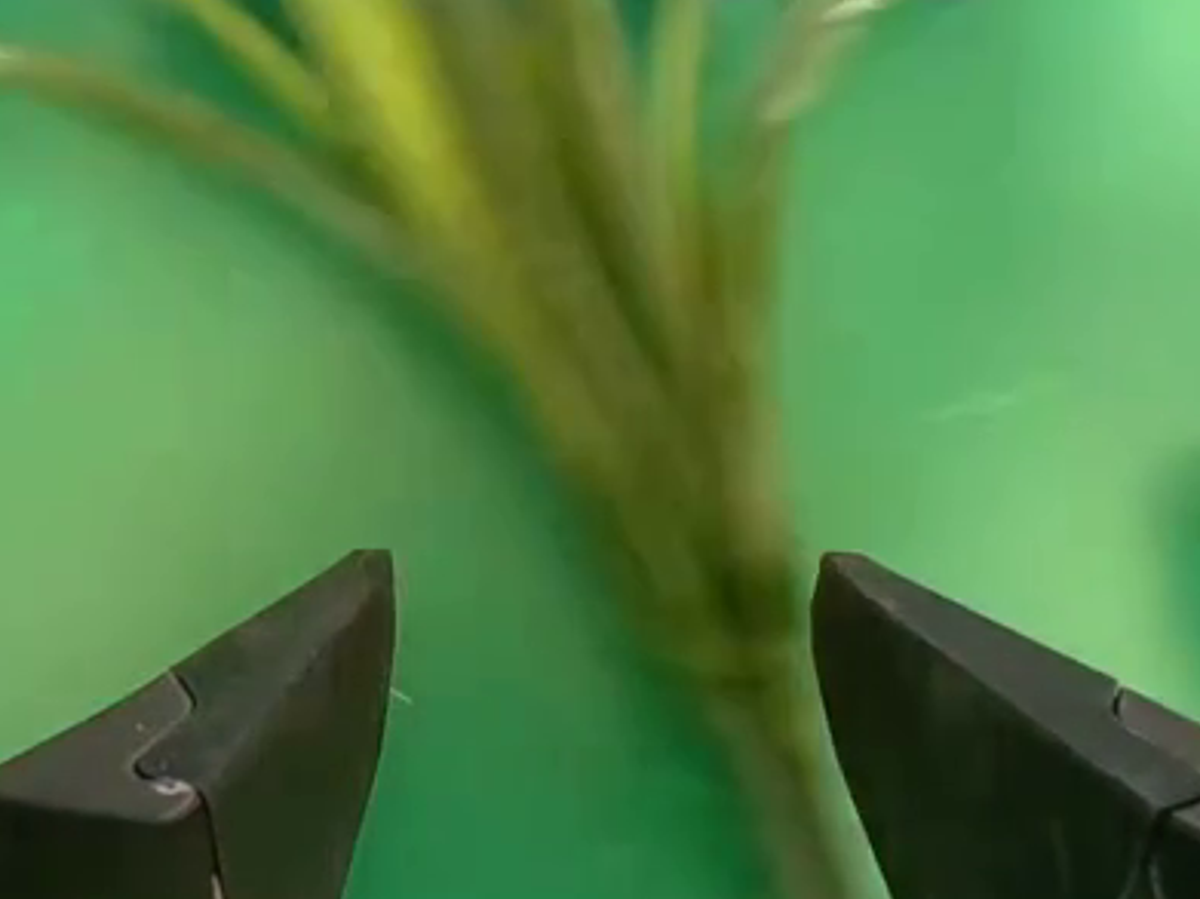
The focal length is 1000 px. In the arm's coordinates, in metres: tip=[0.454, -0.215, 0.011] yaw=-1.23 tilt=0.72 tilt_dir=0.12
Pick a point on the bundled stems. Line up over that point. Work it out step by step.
Bundled stems: at (676, 526)
Spot straight below the gripper: (550, 614)
Gap right in the picture ≈ 0.014 m
Gap up in the picture ≈ 0.010 m
Picture right, in the arm's axes = (cos(yaw), sin(yaw)) = (cos(-1.23), sin(-1.23)) = (0.334, -0.942)
Picture up, in the arm's axes = (-sin(yaw), cos(yaw)) = (0.942, 0.334)
Move = gap right × picture right + gap up × picture up = 0.014 × (0.334, -0.942) + 0.010 × (0.942, 0.334) = (0.014, -0.010) m
Goal = tip + move = (0.454, -0.215) + (0.014, -0.010) = (0.468, -0.225) m
Distance to move = √(0.014² + (-0.010)²) = 0.017 m
Lined up before moving (within 0.02 m)? 0.017 < 0.02, so yes
